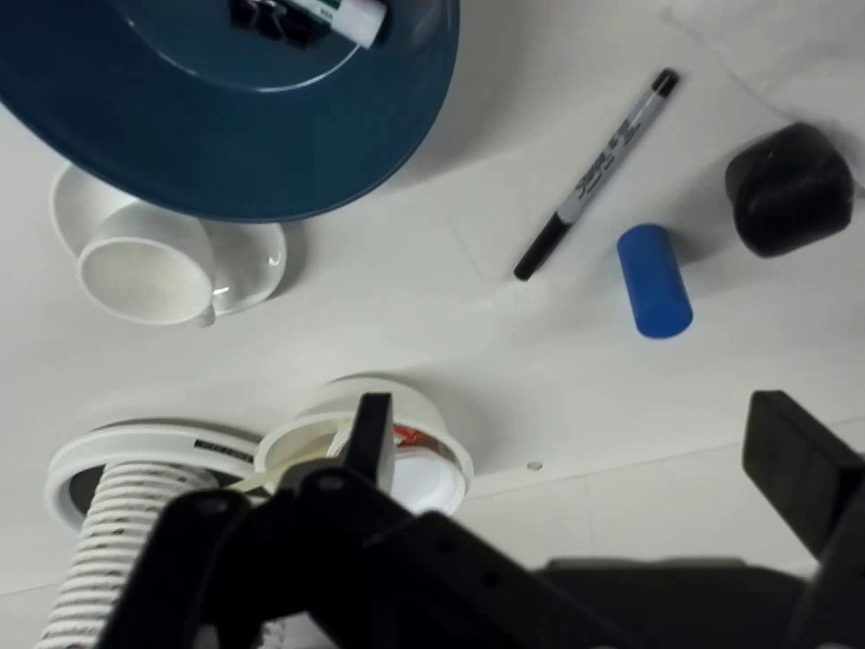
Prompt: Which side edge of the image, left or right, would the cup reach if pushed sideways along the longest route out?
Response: right

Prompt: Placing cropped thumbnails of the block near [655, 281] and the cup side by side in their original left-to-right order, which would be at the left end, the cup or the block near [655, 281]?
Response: the cup

